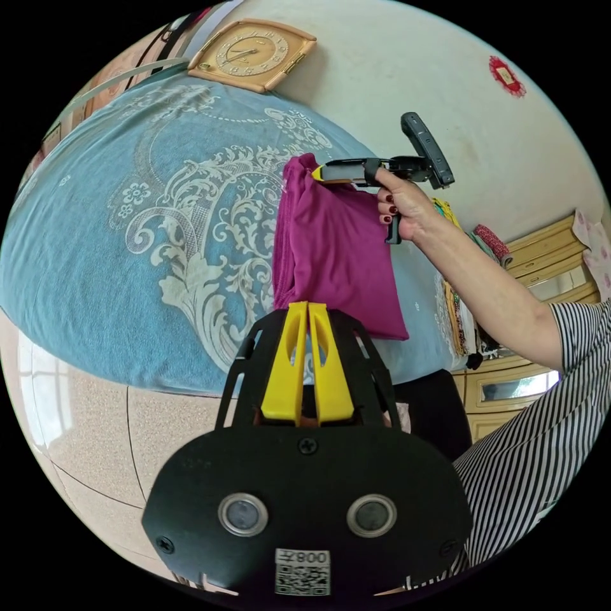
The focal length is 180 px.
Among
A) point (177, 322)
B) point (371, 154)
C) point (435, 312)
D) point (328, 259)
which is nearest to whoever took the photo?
point (177, 322)

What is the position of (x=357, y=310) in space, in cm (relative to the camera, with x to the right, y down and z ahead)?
(9.4, -0.1, 32.3)

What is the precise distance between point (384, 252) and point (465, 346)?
73.8cm

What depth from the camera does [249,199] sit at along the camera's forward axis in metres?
0.27

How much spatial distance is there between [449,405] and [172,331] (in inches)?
32.02

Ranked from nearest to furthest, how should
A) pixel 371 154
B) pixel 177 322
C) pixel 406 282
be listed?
pixel 177 322, pixel 406 282, pixel 371 154

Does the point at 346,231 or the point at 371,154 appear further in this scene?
the point at 371,154

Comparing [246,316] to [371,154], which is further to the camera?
[371,154]

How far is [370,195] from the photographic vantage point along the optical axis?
405 mm

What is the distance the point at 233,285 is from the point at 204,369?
111 mm

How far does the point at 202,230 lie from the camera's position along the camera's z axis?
214mm

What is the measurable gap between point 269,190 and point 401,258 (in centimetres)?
48.1

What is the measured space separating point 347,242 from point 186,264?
31.2 cm

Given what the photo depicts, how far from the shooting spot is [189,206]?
207 millimetres

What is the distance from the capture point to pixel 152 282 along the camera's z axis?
0.16 meters

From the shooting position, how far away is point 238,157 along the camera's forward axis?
0.914 feet

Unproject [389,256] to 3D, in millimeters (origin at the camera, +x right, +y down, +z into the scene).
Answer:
(240, -158, 473)

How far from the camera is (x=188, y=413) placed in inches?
25.38

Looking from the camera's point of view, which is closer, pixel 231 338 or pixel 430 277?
pixel 231 338

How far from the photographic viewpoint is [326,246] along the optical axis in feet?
1.01

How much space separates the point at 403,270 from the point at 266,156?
0.53 metres

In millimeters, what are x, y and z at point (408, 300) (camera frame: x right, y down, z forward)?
(316, -31, 505)

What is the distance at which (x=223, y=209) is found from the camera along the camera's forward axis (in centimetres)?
23.8
